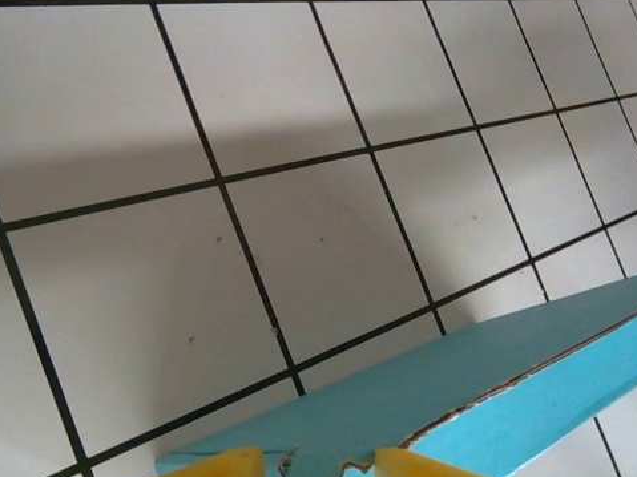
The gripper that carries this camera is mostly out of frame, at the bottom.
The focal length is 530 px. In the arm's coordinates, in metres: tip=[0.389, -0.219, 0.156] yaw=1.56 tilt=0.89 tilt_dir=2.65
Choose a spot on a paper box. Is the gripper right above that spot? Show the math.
Paper box: at (595, 355)
Where the gripper would land: (140, 456)
Error right in the image ≈ 0.104 m
Error up in the image ≈ 0.030 m
Image right, in the arm's axes = (cos(yaw), sin(yaw)) = (cos(1.56), sin(1.56)) = (0.011, 1.000)
Image up, in the arm's axes = (-sin(yaw), cos(yaw)) = (-1.000, 0.011)
Move = error right × image right + error up × image up = 0.104 × (0.011, 1.000) + 0.030 × (-1.000, 0.011) = (-0.029, 0.104) m
New position = tip + move = (0.389, -0.219) + (-0.029, 0.104) = (0.360, -0.115) m
Length of the move = √((-0.029)² + 0.104²) = 0.108 m
Lined up (within 0.02 m)? 0.108 ≥ 0.02, so no
